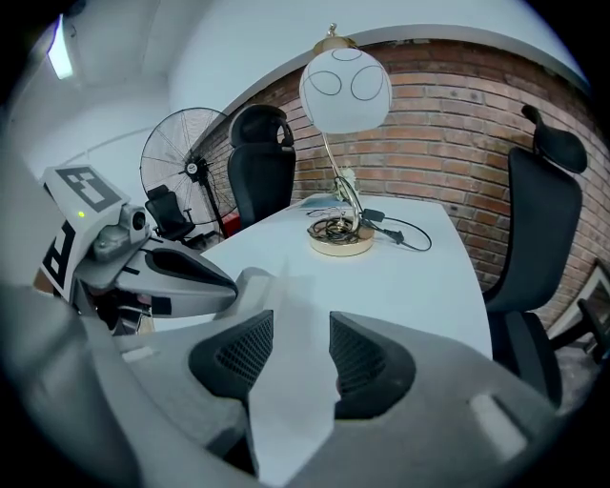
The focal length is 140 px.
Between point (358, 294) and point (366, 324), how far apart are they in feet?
0.384

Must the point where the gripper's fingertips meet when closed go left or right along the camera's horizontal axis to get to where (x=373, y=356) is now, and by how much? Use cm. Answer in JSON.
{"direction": "right", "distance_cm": 4.2}

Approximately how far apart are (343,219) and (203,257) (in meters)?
0.271

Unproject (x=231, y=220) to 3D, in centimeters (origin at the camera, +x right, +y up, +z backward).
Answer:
(-72.6, 19.4, -134.1)

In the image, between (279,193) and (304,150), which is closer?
(279,193)

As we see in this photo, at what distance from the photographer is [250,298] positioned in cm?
20.6

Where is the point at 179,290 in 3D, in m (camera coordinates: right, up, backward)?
(-0.095, -0.038, -0.087)

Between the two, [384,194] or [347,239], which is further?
[384,194]

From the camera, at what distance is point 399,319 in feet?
0.471

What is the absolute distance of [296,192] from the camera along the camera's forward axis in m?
0.904

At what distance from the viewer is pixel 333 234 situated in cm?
28.5

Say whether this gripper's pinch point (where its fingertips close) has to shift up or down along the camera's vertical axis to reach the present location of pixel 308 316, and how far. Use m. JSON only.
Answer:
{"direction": "down", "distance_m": 0.045}

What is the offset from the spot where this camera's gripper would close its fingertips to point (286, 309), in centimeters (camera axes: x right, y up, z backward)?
(-1.7, -4.2, -7.9)

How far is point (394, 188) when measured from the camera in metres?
0.563

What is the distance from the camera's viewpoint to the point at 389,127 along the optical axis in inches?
17.75

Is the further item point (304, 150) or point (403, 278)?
point (304, 150)

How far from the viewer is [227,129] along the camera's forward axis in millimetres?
1004

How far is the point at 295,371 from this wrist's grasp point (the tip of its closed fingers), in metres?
0.079

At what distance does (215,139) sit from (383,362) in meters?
1.830

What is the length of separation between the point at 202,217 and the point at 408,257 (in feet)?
9.378

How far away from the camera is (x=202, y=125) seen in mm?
963

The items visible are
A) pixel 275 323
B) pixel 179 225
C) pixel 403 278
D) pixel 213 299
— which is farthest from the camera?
pixel 179 225

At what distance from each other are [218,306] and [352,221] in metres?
0.281

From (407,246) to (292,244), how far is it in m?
0.246

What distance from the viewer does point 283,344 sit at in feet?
0.466

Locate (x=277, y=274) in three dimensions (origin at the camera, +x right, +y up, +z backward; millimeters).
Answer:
(-46, -62, -248)

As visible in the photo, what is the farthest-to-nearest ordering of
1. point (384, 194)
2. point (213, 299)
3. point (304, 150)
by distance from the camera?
point (304, 150)
point (384, 194)
point (213, 299)
